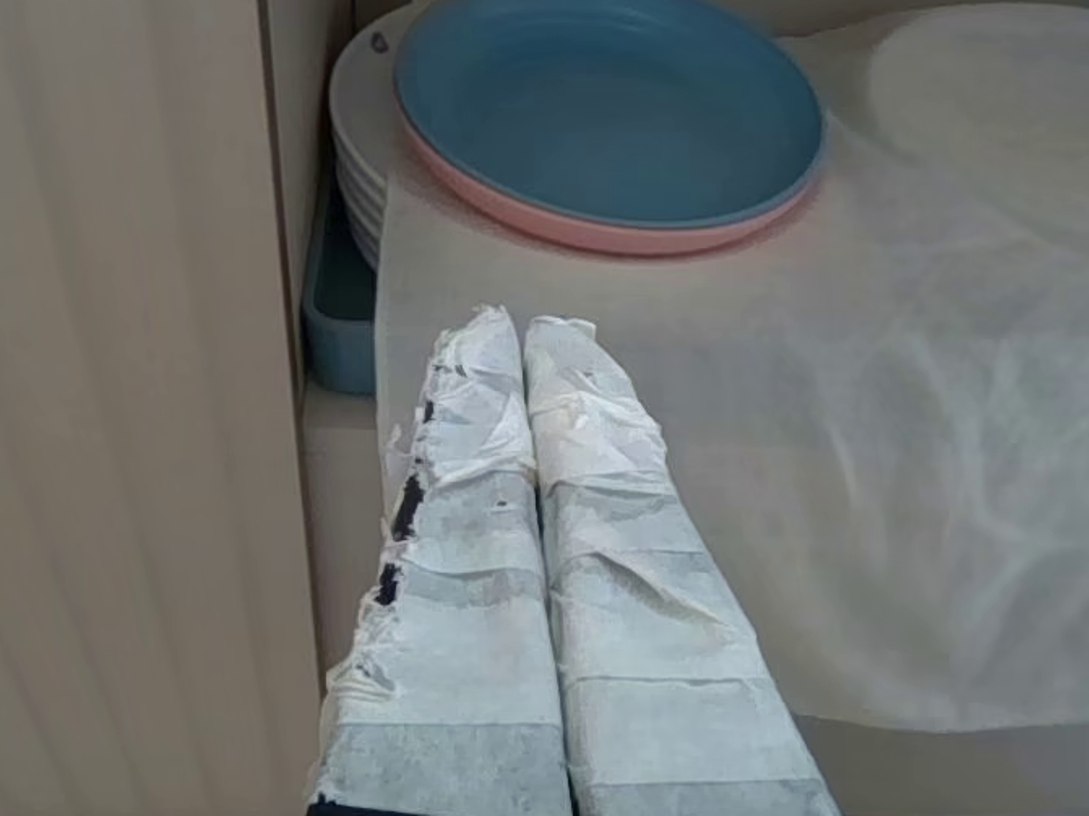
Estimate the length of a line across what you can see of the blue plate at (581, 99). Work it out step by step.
Real size: about 19.1 cm
Endpoints: (396, 82), (821, 121)
Size in pixels = sqrt((821 - 396)^2 + (121 - 82)^2) = 427 px
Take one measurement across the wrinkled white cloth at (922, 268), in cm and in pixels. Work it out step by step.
Real size: about 37.9 cm
Endpoints: (921, 14), (926, 729)
Size in pixels = sqrt((926 - 921)^2 + (729 - 14)^2) = 715 px
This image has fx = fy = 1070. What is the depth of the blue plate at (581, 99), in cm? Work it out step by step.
Distance = focal length * real size / size in pixels = 1070 * 19.1 / 427 = 47.9 cm
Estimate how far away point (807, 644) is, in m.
0.507
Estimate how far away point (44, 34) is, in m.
0.298
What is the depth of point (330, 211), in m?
0.465
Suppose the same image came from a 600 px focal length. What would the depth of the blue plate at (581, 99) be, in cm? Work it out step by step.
Distance = focal length * real size / size in pixels = 600 * 19.1 / 427 = 26.8 cm
